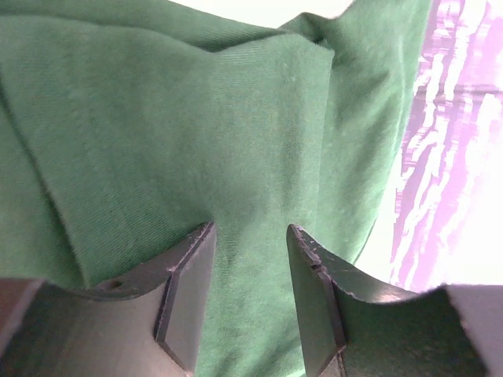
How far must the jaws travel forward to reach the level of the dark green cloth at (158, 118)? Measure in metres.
The axial distance from the jaws to the dark green cloth at (158, 118) is 0.012 metres.
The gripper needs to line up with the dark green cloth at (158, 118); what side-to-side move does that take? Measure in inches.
To be in line with the dark green cloth at (158, 118), the fingertips should slide 1.3 inches to the left.
